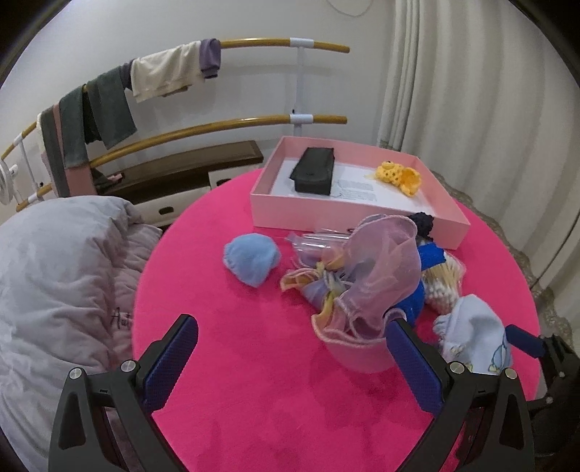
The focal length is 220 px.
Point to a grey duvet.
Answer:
(54, 276)

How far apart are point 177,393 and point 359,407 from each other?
0.557 ft

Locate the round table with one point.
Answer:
(254, 363)

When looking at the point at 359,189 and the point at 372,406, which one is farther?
the point at 359,189

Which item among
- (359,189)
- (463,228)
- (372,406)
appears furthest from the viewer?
(359,189)

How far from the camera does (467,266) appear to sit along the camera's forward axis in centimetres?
28.6

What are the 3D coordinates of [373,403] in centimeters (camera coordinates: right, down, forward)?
(8.3, 14.8, 16.3)

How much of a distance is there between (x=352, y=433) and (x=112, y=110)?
1559 mm

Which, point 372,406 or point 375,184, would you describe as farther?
point 375,184

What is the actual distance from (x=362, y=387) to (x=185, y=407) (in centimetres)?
16.8

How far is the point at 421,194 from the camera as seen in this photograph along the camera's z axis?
1.437 feet

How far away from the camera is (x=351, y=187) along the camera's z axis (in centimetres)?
43.7

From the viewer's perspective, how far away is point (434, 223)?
28.4cm

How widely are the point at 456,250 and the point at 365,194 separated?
21.0cm

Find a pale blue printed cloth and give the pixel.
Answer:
[475,338]

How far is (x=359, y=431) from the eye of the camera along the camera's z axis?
5.68 inches

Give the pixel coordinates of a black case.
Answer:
(314, 174)

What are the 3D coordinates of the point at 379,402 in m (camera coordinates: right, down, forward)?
(0.089, 0.148, 0.163)

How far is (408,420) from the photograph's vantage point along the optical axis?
0.470 feet

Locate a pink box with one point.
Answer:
(348, 218)

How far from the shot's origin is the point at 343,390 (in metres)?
0.176

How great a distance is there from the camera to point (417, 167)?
1.536 ft
